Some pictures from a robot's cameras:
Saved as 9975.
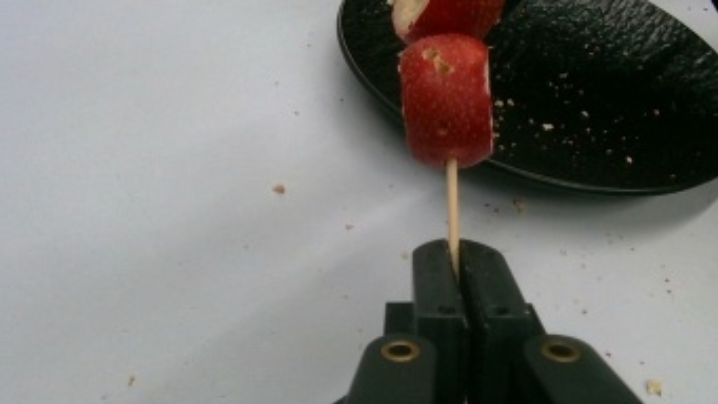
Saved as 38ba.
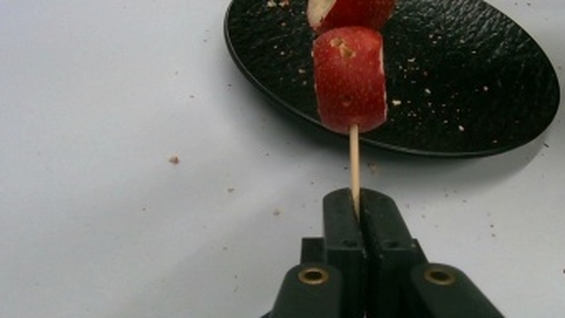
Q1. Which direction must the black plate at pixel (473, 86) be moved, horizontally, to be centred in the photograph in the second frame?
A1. left

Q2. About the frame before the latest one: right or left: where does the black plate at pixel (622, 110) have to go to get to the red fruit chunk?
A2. left

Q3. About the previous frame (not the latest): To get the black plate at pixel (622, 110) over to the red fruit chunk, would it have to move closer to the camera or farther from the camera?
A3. closer

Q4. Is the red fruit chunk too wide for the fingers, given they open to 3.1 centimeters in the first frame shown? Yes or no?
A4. no

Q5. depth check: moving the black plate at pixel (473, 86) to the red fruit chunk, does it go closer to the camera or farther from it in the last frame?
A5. closer

